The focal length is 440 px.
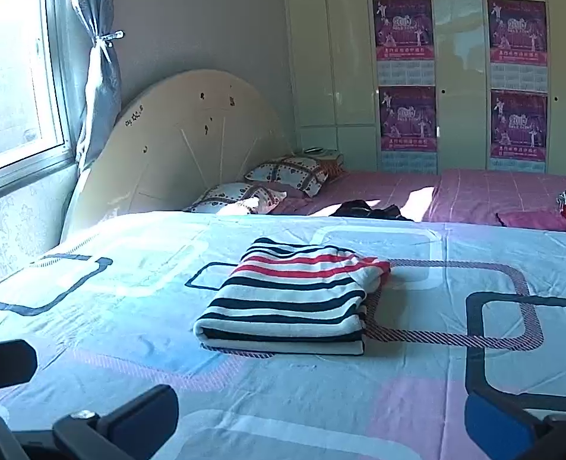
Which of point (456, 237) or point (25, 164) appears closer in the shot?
point (456, 237)

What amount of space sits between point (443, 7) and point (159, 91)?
191.1cm

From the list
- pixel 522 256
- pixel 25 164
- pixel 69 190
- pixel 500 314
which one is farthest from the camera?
pixel 69 190

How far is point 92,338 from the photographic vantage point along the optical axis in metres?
0.604

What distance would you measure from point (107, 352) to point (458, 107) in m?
2.736

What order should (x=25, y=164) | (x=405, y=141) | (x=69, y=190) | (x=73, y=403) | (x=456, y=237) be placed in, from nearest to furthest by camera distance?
(x=73, y=403)
(x=456, y=237)
(x=25, y=164)
(x=69, y=190)
(x=405, y=141)

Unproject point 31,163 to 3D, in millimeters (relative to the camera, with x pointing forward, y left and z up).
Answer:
(1274, 824, 239)

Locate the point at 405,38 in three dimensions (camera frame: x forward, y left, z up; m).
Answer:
(2.663, -0.774, 1.286)

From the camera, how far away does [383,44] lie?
8.952 ft

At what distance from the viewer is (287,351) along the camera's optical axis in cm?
53.6

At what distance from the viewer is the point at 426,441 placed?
0.369 metres

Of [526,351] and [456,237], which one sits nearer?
[526,351]

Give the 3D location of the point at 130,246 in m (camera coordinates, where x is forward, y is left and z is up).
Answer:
(0.960, 0.344, -0.029)

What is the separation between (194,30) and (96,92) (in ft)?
2.656

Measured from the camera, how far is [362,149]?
3.057 metres

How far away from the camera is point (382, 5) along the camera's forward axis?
2.627 m

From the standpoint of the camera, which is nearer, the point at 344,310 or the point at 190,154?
the point at 344,310

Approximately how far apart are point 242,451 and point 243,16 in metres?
2.474

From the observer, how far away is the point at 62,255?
944mm

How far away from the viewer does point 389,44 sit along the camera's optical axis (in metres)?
2.717

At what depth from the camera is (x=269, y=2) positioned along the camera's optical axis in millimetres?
2642

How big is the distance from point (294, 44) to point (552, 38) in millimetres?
1739

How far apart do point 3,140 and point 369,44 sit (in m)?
2.327
